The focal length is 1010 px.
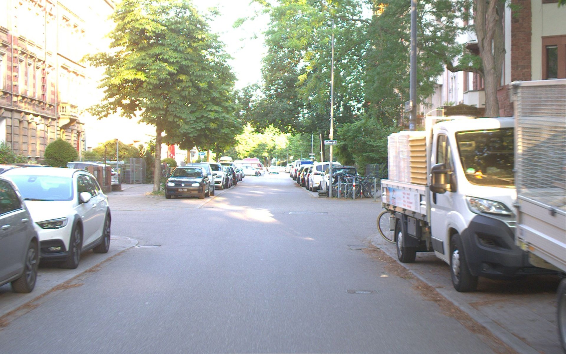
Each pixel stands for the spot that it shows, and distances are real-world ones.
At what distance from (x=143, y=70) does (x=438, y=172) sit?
106ft

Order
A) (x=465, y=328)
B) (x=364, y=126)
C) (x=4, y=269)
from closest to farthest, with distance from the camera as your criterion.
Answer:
(x=465, y=328), (x=4, y=269), (x=364, y=126)

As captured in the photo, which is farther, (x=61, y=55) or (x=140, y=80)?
(x=61, y=55)

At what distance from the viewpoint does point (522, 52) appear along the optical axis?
4980 cm

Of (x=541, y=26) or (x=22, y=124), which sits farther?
(x=22, y=124)

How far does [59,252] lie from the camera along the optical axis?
565 inches

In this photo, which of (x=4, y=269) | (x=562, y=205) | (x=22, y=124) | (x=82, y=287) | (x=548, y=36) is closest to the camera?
(x=562, y=205)

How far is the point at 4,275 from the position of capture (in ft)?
34.5

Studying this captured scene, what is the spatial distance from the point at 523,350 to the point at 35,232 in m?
5.98

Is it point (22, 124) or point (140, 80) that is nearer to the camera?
point (140, 80)

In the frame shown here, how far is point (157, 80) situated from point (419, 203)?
31.2 meters

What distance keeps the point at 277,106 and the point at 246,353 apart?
64115mm

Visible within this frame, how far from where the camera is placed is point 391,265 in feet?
52.9

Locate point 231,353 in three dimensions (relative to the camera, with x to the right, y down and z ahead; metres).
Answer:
(-0.41, 1.45, 8.19)

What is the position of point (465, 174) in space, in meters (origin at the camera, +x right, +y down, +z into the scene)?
(2.24, 0.02, 12.27)

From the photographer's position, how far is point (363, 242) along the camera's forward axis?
21.0 m

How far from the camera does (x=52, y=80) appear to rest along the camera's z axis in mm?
65447

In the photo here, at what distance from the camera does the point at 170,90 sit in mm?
45959

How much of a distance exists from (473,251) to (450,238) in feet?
3.23

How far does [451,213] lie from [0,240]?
5715mm

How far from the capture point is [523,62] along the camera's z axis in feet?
163

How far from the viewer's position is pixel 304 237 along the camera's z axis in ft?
71.0

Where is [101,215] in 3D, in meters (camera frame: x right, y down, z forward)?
(-2.91, 0.68, 16.39)
